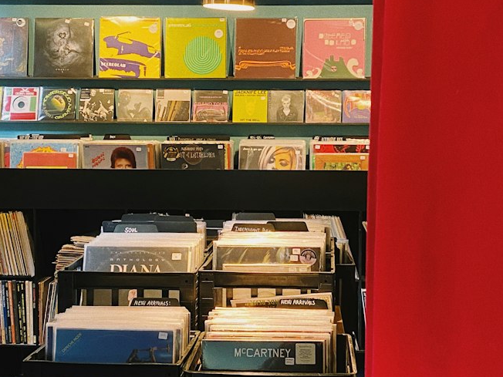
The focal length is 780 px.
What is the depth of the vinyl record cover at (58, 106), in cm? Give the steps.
Edges: (40, 104), (77, 104)
Actual size: about 23.4 cm
Size in the image = 77 - 40 = 37 px
Depth = focal length * actual size / size in the image = 780 * 23.4 / 37 = 493.3 cm
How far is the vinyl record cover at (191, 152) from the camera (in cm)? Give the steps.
Edges: (160, 154), (232, 154)
Actual size: about 39.1 cm
Size in the image = 232 - 160 = 72 px
Depth = focal length * actual size / size in the image = 780 * 39.1 / 72 = 423.6 cm
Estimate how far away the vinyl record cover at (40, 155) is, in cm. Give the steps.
Edges: (9, 154), (79, 154)
Actual size: about 37.2 cm
Size in the image = 79 - 9 = 70 px
Depth = focal length * actual size / size in the image = 780 * 37.2 / 70 = 414.5 cm
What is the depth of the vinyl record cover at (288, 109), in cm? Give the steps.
Edges: (267, 106), (304, 106)
Actual size: about 23.0 cm
Size in the image = 304 - 267 = 37 px
Depth = focal length * actual size / size in the image = 780 * 23.0 / 37 = 484.9 cm
